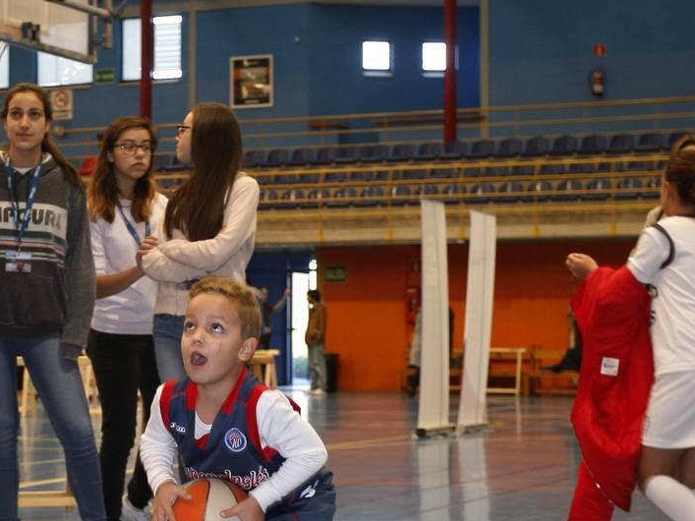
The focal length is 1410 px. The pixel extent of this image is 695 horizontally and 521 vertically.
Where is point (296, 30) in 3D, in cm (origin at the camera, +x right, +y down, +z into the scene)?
(-95, -423, 2619)

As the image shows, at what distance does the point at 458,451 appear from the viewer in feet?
36.0

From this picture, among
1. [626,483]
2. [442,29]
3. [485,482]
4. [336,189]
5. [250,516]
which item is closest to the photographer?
[250,516]

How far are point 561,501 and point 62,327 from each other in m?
3.51

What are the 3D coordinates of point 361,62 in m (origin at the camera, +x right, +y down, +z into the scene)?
(0.25, -3.72, 26.71)

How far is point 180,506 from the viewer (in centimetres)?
320

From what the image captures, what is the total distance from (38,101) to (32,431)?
339 inches

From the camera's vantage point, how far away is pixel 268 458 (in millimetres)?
3258

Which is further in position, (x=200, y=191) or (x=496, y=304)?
(x=496, y=304)

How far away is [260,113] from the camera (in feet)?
86.8

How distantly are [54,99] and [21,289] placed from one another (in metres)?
21.1

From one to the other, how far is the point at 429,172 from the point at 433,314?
33.2 feet

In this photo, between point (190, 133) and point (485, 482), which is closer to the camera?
point (190, 133)

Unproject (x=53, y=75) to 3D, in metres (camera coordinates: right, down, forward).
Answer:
(-5.72, -3.60, 27.28)

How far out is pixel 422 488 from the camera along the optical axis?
8262 mm

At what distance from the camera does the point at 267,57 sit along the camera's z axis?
2640 centimetres

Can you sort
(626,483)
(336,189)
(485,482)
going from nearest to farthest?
(626,483) → (485,482) → (336,189)

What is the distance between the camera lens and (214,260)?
4820 millimetres

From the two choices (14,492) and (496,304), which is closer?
(14,492)

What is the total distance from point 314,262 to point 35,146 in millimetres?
22579

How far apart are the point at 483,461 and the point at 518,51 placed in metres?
15.8

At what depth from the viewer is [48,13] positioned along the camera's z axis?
546 inches

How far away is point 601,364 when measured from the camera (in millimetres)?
4713
